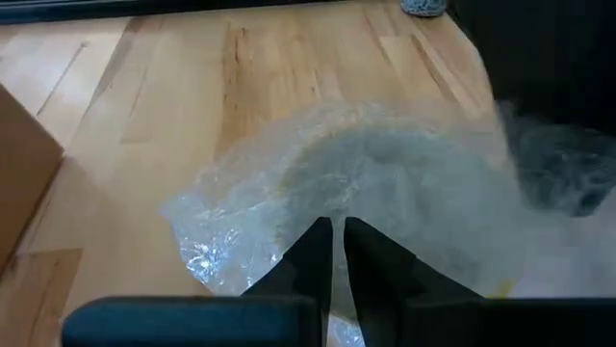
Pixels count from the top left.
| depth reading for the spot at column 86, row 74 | 0.315 m |
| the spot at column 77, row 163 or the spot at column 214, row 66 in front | the spot at column 77, row 163 |
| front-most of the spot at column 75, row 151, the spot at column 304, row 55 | the spot at column 75, row 151 |
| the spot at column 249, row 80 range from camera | 0.313 m |
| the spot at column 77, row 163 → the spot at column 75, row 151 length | 0.014 m |
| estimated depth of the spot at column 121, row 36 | 0.359 m |
